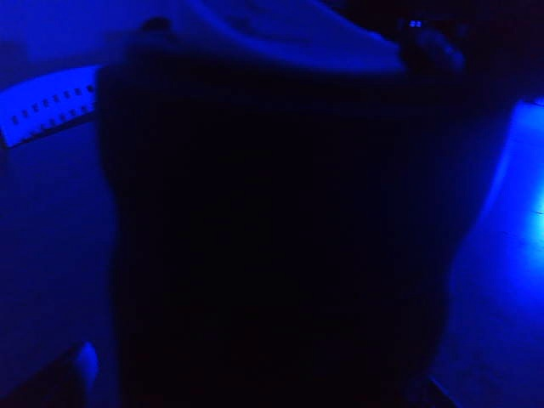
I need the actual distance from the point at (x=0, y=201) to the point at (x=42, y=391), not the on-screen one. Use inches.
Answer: approx 17.2 inches
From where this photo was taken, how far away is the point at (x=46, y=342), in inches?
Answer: 10.3 inches from the camera.
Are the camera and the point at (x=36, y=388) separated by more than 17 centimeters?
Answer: No.
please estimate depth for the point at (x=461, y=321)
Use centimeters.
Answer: I'd estimate 31.0 centimeters.
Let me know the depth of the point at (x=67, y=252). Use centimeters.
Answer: Roughly 35.6 centimeters from the viewpoint.
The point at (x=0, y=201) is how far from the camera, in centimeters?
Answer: 43.0 centimeters from the camera.
